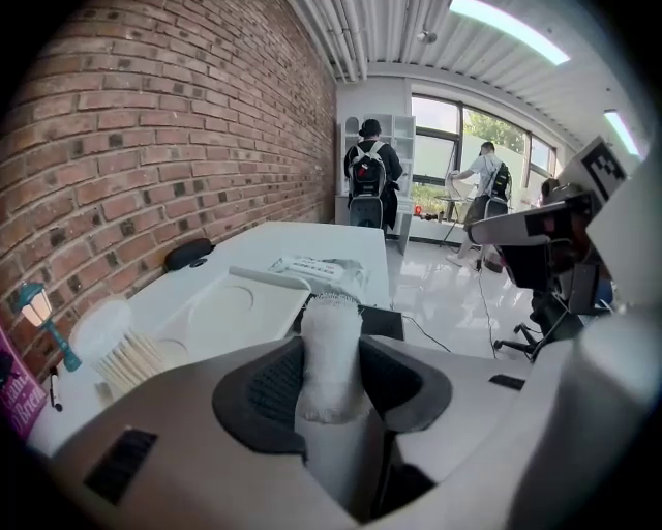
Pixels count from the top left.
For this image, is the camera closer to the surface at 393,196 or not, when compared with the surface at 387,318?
no
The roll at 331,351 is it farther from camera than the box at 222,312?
no
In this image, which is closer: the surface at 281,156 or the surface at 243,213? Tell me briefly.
I'd say the surface at 243,213.
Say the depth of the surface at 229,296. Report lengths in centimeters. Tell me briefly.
Approximately 17.2 centimetres.
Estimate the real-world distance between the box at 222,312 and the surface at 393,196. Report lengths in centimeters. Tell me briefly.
169.8 centimetres
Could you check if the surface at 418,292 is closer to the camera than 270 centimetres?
yes
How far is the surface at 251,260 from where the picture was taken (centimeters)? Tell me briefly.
It's about 41.7 centimetres away.
